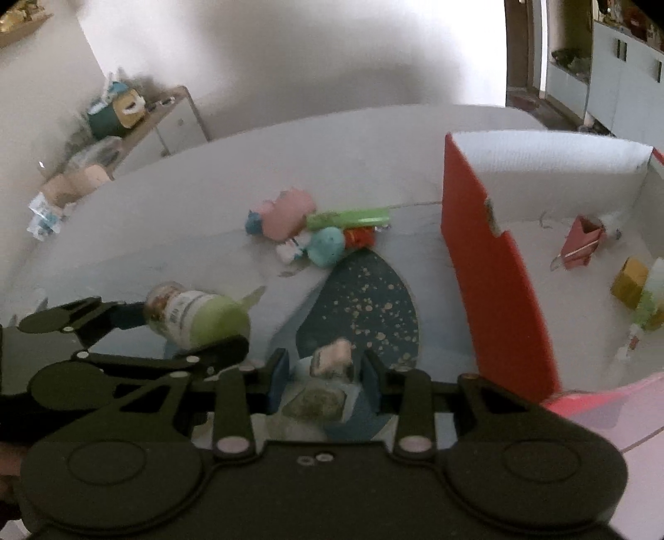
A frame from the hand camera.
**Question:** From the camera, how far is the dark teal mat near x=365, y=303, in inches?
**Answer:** 9.7 inches or so.

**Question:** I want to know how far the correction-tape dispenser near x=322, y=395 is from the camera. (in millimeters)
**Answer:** Looks like 125 millimeters.

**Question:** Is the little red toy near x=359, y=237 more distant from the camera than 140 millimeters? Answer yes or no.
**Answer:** Yes.

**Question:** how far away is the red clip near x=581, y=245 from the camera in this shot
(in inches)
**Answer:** It's roughly 8.0 inches from the lens.

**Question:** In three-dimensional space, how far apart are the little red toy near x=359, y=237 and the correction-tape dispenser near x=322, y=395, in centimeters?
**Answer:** Best guess: 18.3 centimeters.

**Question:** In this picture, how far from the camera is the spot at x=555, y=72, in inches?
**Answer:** Roughly 58.5 inches from the viewpoint.

